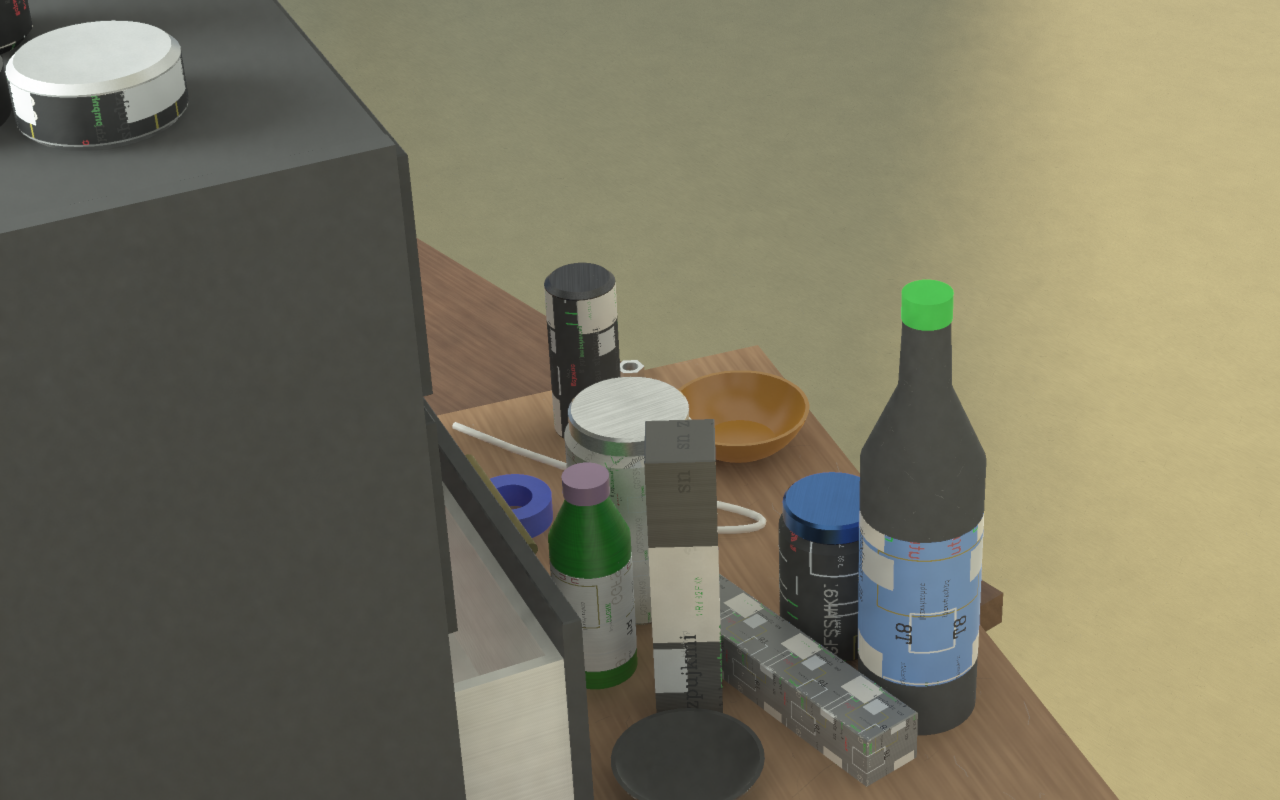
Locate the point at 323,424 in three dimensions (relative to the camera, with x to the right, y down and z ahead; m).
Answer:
(-0.160, 0.012, 1.172)

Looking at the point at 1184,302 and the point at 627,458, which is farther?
the point at 1184,302

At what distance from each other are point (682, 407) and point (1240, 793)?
3.967 feet

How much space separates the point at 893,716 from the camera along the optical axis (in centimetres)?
142.7

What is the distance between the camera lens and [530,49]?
4.236m

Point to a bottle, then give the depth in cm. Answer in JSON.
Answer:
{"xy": [922, 527], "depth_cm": 138.2}

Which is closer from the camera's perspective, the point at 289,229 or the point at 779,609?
the point at 289,229

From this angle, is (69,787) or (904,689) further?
(904,689)

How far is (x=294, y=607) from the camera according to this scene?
3.999ft

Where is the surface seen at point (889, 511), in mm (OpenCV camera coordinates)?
(149, 67, 1385)

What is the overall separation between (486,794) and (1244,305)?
2.232 meters

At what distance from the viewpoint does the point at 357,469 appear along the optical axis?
119.4 centimetres

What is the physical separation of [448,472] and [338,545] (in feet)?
0.908

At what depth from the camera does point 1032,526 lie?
2907 mm

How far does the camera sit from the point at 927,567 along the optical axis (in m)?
1.397

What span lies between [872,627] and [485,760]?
0.260 meters

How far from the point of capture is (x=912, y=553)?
139.3 cm

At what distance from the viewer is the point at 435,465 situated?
4.059ft
